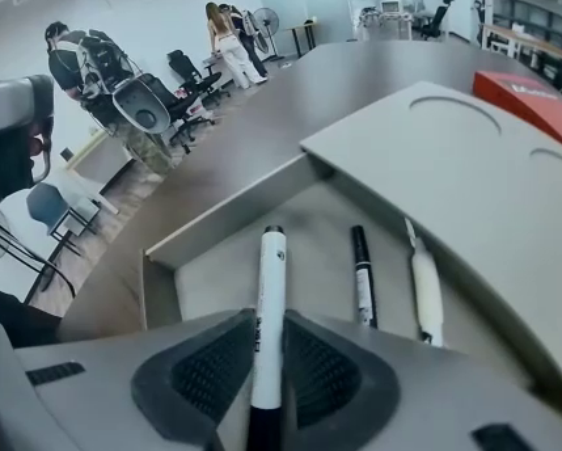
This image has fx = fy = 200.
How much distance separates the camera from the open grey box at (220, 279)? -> 13.8 cm
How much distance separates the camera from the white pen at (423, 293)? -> 9.2 cm
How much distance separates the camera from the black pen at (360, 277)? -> 10.9 cm
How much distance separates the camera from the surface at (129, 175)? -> 245.2 cm
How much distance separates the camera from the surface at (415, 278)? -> 9.9 cm
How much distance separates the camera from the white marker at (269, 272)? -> 12.9 cm
